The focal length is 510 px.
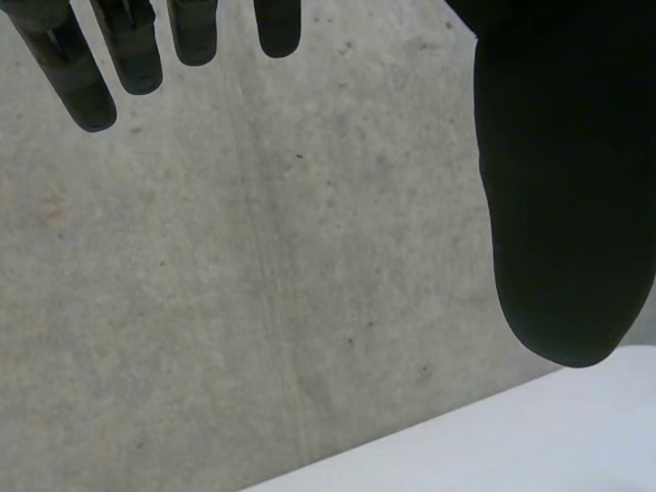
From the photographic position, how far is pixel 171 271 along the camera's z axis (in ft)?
2.11

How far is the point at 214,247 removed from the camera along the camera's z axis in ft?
2.18

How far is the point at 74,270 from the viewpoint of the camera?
596mm

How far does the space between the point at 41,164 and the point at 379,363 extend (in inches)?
20.72

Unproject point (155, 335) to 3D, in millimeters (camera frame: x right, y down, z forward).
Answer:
(-218, 113, 633)

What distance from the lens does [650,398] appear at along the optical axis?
0.74 m

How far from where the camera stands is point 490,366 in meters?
0.84

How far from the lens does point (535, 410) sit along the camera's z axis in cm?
77.0

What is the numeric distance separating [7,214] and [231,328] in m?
0.30

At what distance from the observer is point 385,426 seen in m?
0.76

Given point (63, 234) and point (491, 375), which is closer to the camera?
point (63, 234)

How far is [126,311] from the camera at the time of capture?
2.032 feet

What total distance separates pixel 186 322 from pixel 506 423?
47.8 cm

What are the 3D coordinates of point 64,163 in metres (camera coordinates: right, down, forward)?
(-0.316, -0.099, 0.593)

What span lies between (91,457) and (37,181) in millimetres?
339

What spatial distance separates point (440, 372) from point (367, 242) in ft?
0.78

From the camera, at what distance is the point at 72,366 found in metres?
0.59

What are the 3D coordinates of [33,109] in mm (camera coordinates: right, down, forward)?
(-348, -161, 581)

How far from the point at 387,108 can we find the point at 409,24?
0.461 feet
